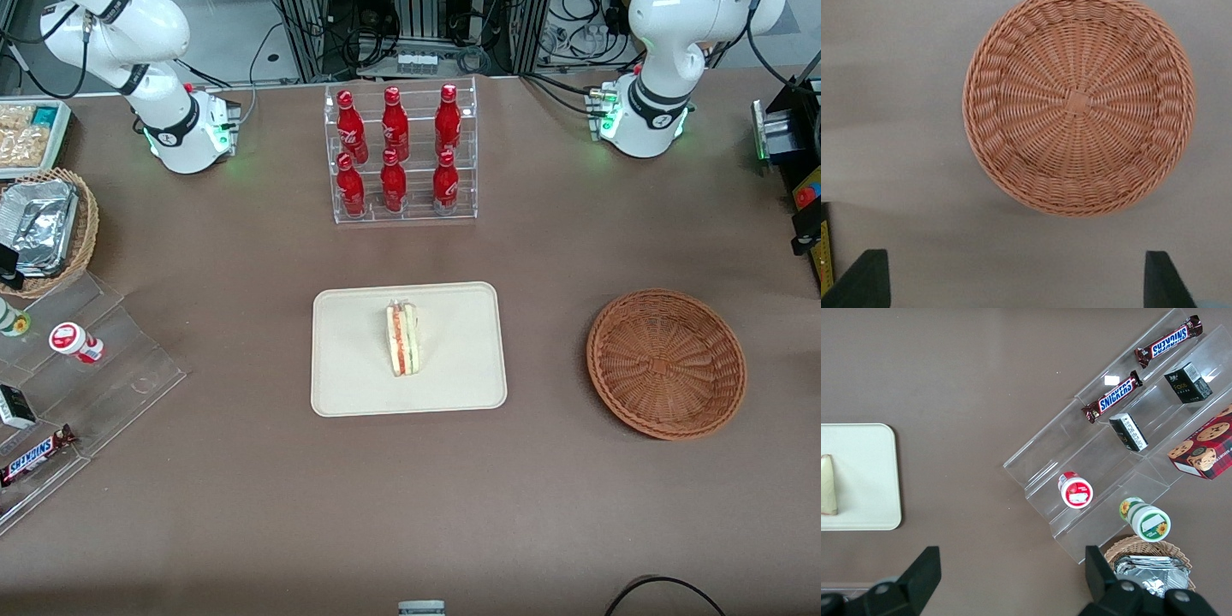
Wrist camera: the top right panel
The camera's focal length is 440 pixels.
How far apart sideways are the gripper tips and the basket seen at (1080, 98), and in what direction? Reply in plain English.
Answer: The lateral offset of the basket seen at (1080, 98) from the gripper fingertips is 5.2cm right.
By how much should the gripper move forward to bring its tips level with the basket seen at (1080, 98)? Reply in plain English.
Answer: Counting only the direction the gripper points, the basket seen at (1080, 98) is ahead of the jaw tips by 43.1cm.
